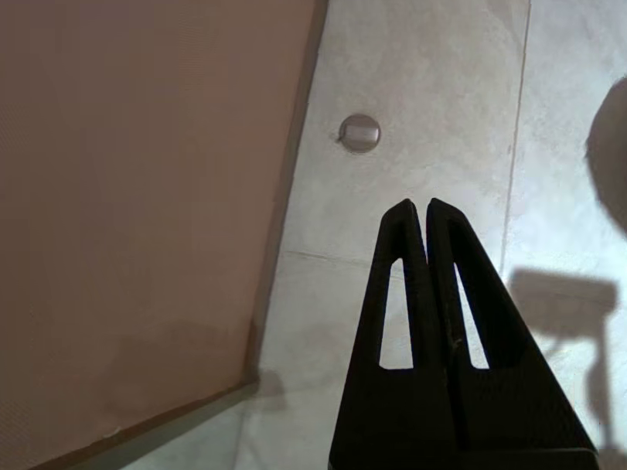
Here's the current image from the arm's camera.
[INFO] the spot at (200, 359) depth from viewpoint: 457 millimeters.
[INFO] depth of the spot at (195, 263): 417 millimeters.
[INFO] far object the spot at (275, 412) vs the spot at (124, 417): The spot at (275, 412).
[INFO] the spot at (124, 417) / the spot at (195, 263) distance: 130 millimeters.
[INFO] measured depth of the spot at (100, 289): 283 millimeters.
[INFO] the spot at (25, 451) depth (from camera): 239 millimeters.
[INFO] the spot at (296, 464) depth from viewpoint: 647 millimeters.
